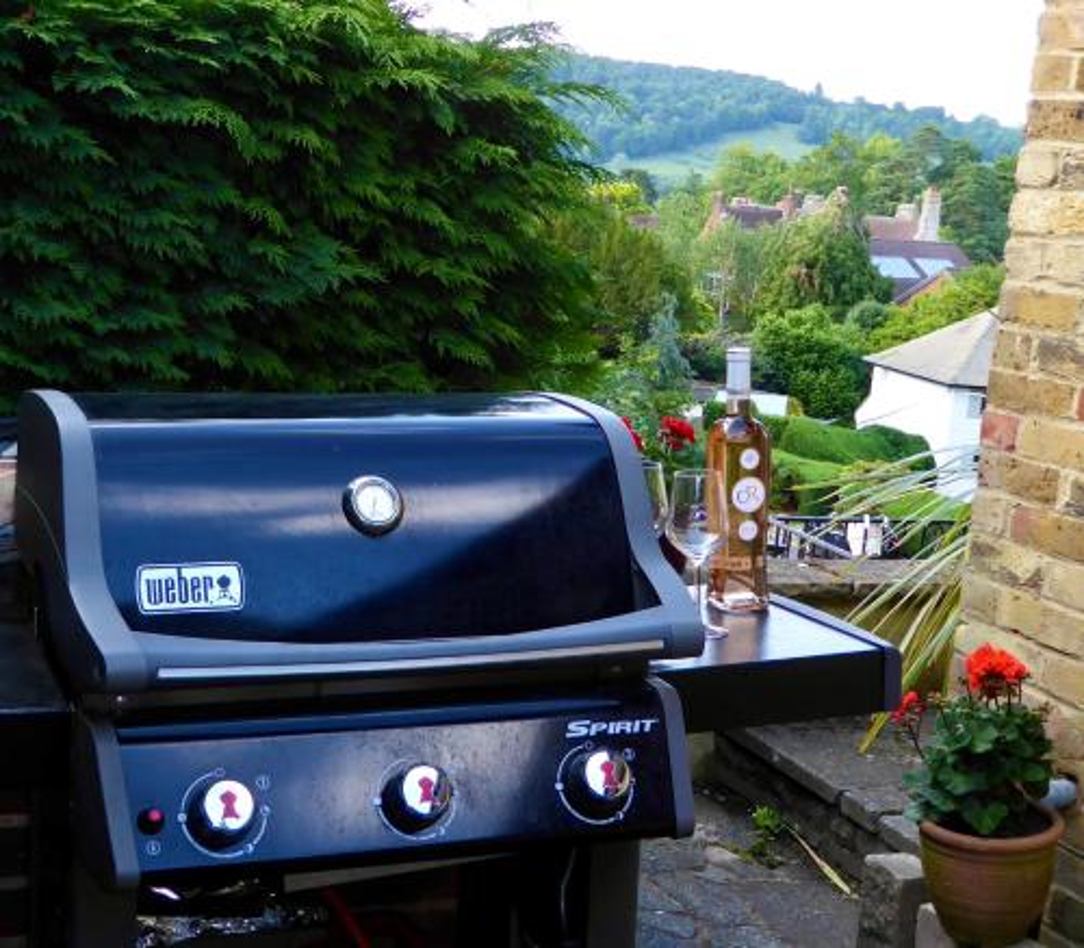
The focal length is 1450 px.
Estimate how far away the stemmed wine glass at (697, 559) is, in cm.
192.2
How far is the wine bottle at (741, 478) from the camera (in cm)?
193.7
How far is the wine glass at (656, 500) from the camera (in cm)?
175.2
